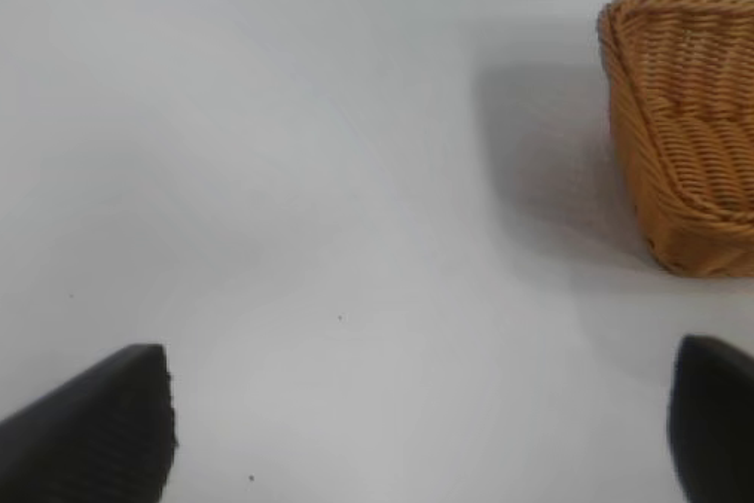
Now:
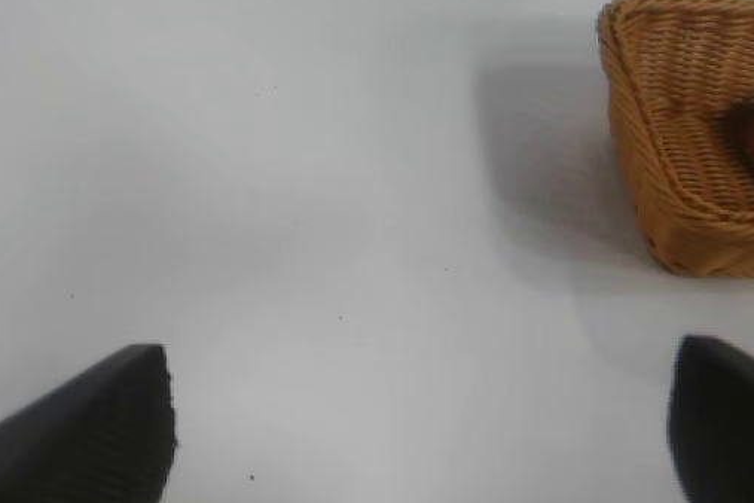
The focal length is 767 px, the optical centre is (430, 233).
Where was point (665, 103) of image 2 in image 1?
[665, 103]
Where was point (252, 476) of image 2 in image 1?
[251, 477]
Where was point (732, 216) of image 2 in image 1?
[733, 216]
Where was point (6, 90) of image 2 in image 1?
[5, 89]
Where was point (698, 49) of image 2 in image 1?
[698, 49]
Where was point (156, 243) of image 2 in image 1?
[156, 243]
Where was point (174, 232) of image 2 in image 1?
[173, 233]
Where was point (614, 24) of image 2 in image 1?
[615, 24]
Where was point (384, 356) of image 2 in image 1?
[384, 356]
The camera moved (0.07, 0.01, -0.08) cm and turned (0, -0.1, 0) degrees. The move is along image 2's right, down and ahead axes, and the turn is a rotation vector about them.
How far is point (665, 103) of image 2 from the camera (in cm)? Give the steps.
Same point in image 1: (665, 103)
Lens distortion: small
Corrected for the turn = (665, 103) rotated by (0, 0.1, 0) degrees = (666, 103)
Disparity in x = 666 - 665 = 1 px, too small to triangulate
Estimated depth ≈ 53.2 cm
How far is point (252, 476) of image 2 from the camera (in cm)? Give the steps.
Same point in image 1: (251, 477)
Lens distortion: small
Corrected for the turn = (251, 477) rotated by (0, 0.1, 0) degrees = (252, 477)
Disparity in y = 477 - 476 = 1 px, too small to triangulate
Estimated depth ≈ 36.2 cm
